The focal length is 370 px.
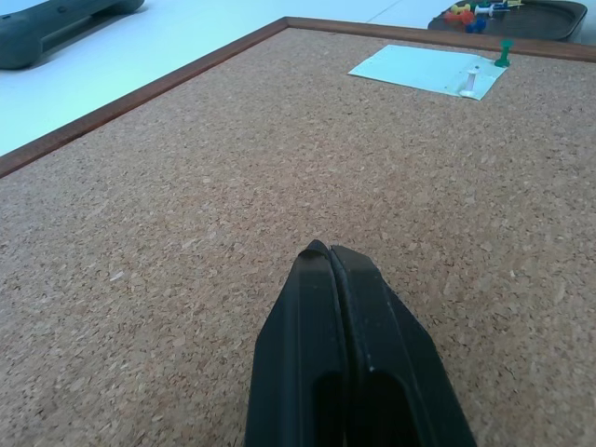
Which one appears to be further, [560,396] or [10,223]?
[10,223]

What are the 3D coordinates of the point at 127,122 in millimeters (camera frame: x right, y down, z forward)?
(-95, -58, 203)

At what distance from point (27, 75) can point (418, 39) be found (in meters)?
0.330

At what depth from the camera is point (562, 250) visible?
108 mm

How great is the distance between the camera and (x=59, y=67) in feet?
1.074

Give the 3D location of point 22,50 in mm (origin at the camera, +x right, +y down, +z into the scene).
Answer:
(-245, -158, 322)

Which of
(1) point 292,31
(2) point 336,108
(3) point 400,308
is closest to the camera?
(3) point 400,308

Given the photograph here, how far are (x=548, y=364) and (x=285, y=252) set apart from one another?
7.5cm

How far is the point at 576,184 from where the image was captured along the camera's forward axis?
12.6 centimetres

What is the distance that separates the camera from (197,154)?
16.9cm

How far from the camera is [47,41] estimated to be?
0.359 m

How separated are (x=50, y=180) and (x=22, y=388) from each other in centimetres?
10.6

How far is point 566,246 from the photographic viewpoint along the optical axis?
0.355 ft

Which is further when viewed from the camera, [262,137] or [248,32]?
[248,32]

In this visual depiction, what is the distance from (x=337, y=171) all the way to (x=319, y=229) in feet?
0.108

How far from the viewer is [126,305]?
112mm

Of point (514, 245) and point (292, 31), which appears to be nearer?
point (514, 245)

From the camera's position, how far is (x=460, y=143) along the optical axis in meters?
0.151

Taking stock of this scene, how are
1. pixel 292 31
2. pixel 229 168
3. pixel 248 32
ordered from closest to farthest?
pixel 229 168
pixel 292 31
pixel 248 32

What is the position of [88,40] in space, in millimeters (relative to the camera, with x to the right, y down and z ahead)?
(-223, -199, 384)

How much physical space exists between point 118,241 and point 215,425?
78mm

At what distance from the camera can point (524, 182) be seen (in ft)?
0.426

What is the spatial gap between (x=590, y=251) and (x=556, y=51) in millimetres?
149
